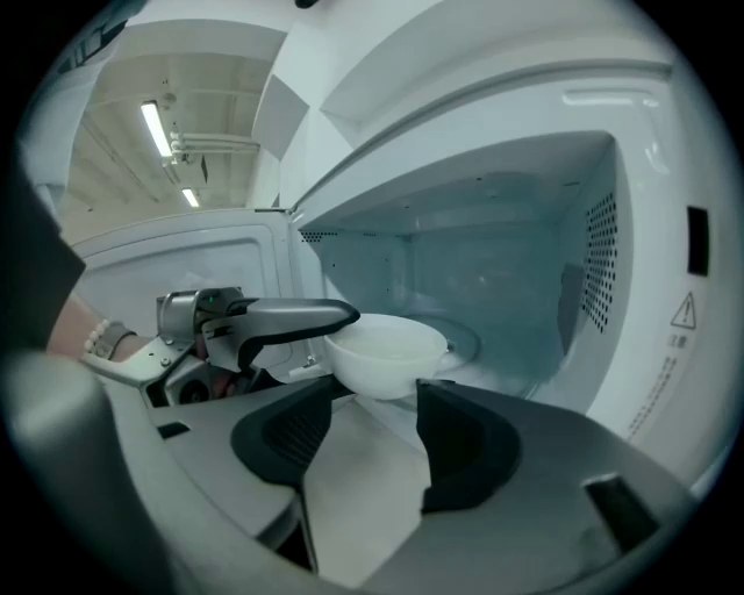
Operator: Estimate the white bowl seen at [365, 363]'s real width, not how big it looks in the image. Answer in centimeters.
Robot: Width-wise, the white bowl seen at [365, 363] comes in at 7.8 cm.
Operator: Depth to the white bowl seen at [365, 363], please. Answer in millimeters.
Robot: From the lens, the white bowl seen at [365, 363] is about 99 mm away.
